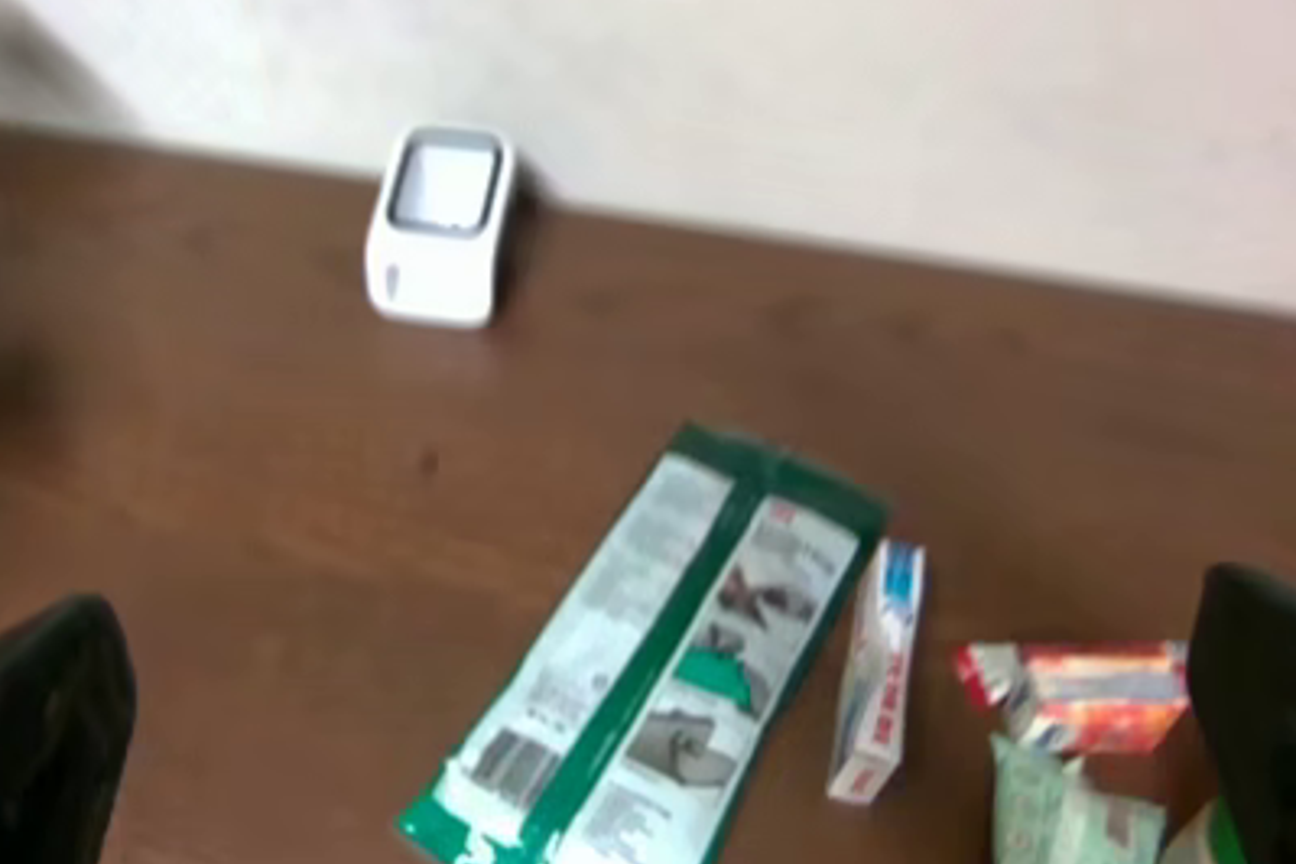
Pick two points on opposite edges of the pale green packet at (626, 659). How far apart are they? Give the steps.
True span ≈ 13.1 cm
Edges: (555, 608), (756, 752)
Span in pixels = √((756 - 555)² + (752 - 608)²) = 247 px
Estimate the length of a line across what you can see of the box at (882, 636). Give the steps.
True span ≈ 13.0 cm
Edges: (860, 804), (895, 544)
Span in pixels = √((895 - 860)² + (804 - 544)²) = 262 px
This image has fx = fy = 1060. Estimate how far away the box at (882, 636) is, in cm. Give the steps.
Depth = focal length · true span / span in pixels = 1060 · 13.0 / 262 = 52.6 cm
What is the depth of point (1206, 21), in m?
0.650
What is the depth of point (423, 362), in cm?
72.1
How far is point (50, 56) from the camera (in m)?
0.853
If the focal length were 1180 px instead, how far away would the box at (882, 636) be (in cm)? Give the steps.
Depth = focal length · true span / span in pixels = 1180 · 13.0 / 262 = 58.5 cm
